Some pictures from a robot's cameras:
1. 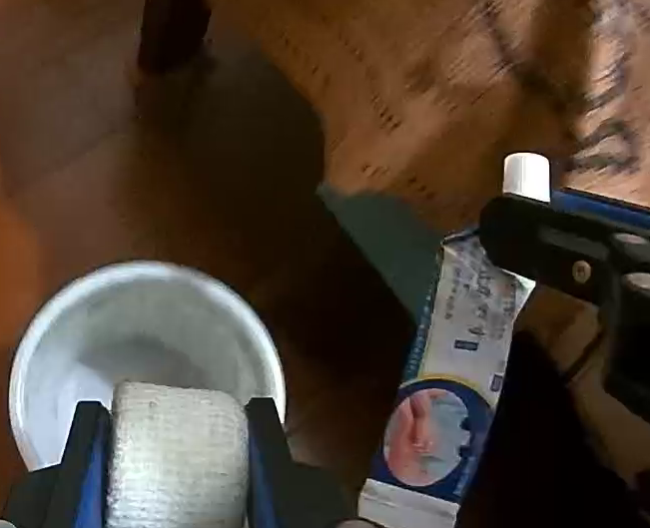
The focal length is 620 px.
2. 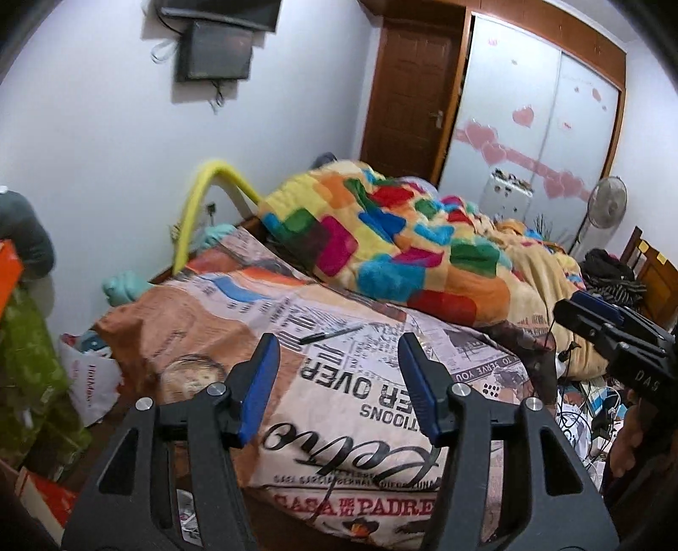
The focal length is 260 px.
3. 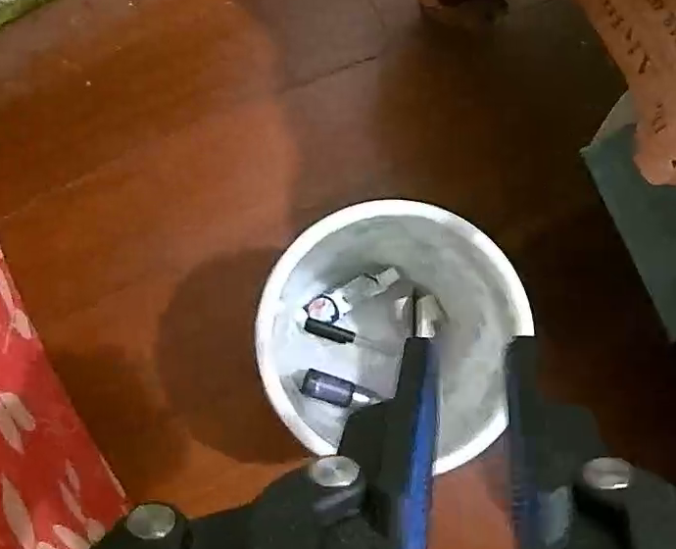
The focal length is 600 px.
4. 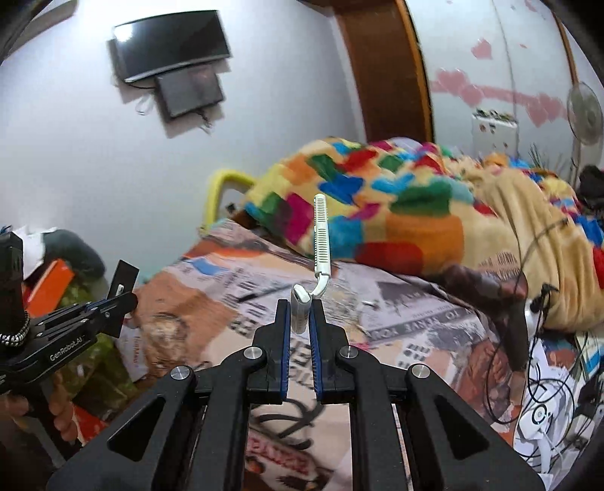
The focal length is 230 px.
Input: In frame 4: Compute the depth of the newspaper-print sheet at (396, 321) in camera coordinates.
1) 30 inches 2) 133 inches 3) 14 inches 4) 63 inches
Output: 3
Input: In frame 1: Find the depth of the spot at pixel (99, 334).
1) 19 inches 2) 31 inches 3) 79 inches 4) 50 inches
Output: 1
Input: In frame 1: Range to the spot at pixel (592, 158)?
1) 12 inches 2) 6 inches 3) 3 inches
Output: 1
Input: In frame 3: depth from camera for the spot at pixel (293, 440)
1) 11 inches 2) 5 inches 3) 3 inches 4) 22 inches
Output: 4
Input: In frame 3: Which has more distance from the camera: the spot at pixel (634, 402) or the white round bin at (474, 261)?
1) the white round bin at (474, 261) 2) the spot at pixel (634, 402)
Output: 2
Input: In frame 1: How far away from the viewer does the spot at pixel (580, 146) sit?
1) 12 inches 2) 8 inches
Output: 1
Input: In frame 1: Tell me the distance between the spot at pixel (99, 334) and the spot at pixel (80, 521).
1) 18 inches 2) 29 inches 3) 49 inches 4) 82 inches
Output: 1
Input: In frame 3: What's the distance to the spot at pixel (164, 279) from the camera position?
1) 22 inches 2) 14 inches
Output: 1
